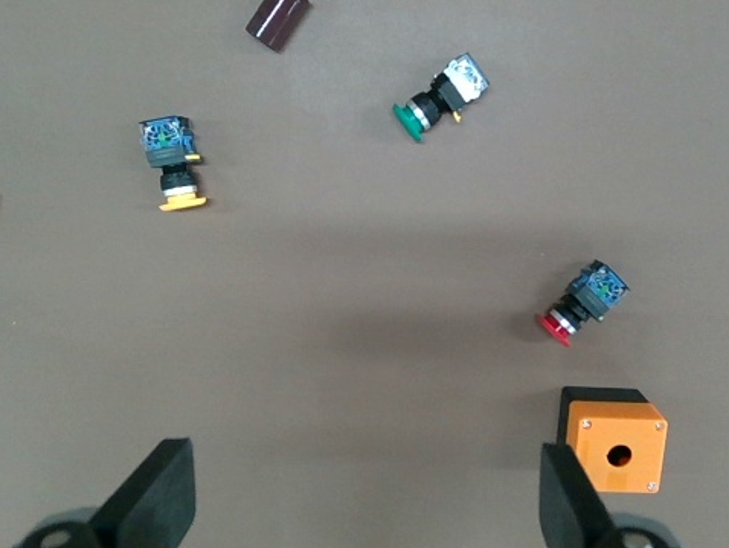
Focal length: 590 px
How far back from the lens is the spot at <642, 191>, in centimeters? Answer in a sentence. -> Seen from the camera, the spot at <642, 191> lies at a depth of 50.8 cm.
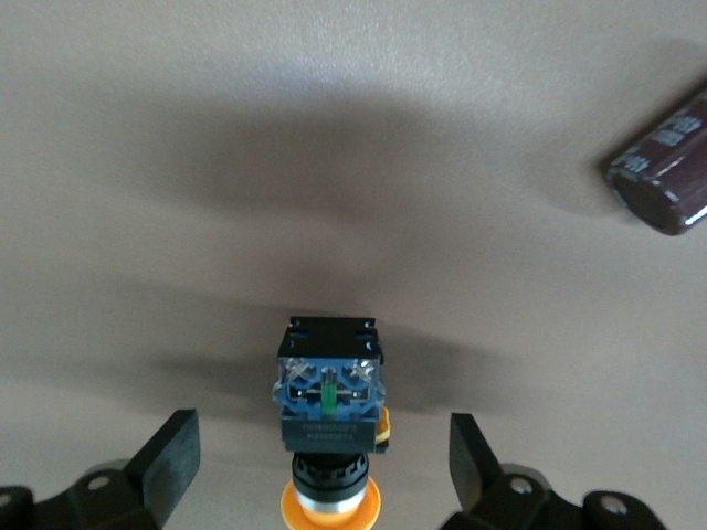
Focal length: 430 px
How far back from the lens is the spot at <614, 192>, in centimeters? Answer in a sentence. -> Seen from the camera, the spot at <614, 192> lies at a depth of 14.2 cm.
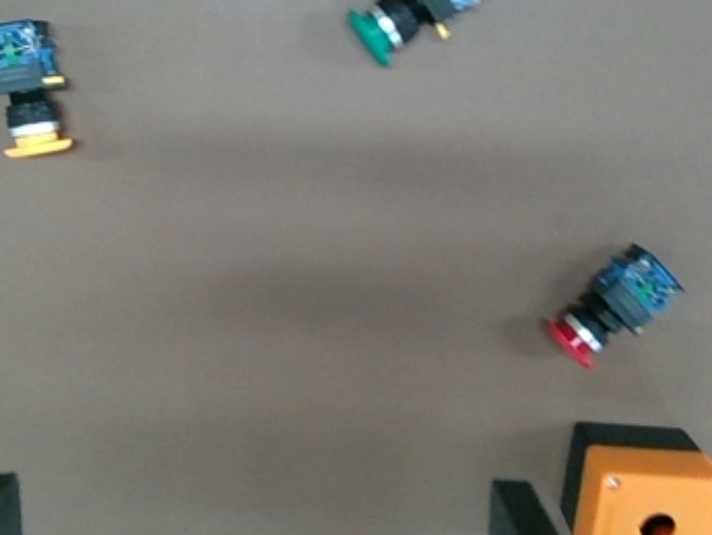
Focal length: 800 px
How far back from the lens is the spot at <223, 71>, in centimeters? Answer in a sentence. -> Seen from the camera, the spot at <223, 71> lies at a depth of 47.5 cm.
